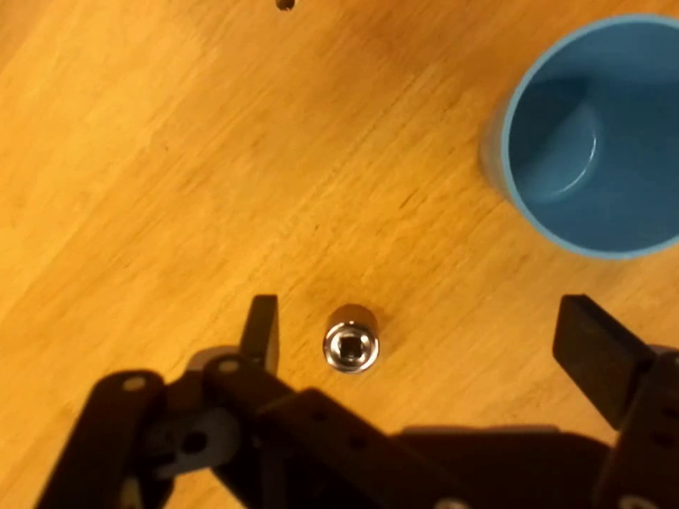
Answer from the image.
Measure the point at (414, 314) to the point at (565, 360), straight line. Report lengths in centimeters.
About 11.4 cm.
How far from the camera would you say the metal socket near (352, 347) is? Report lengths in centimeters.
About 24.5 cm.
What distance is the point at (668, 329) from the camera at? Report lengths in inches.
About 10.4 in.
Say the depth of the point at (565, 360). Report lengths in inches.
About 6.2 in.
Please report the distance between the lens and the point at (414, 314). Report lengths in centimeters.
About 26.9 cm.
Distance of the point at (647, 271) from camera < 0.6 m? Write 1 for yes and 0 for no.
1
